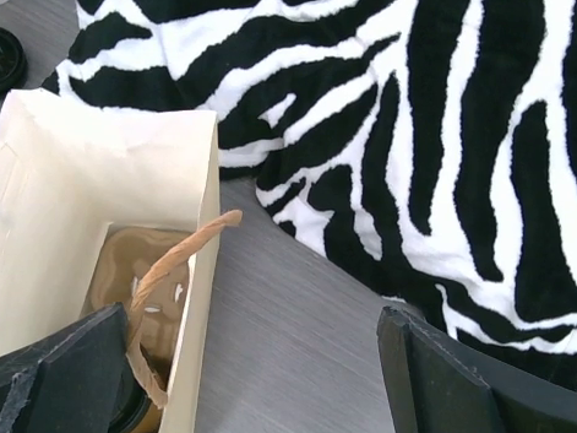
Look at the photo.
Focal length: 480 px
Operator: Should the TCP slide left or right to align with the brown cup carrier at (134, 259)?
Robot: Left
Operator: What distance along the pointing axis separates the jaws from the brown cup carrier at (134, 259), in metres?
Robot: 0.221 metres
